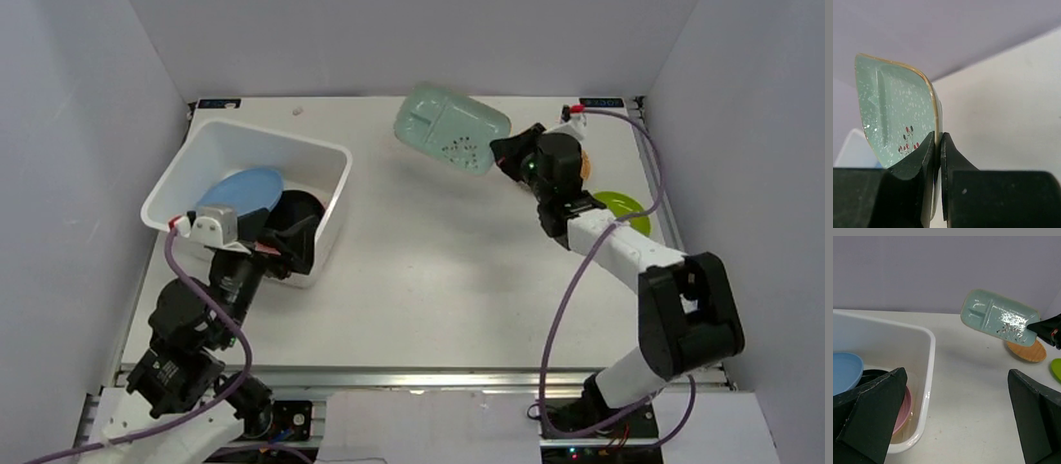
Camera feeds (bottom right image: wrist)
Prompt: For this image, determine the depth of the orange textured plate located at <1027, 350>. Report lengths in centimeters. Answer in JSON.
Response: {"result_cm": 75.5}

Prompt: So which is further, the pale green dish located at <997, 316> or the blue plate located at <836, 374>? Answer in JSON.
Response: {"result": "pale green dish"}

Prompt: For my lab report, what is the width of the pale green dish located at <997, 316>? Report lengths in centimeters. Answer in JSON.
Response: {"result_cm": 11.0}

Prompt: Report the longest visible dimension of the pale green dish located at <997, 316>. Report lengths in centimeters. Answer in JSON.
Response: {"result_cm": 18.1}

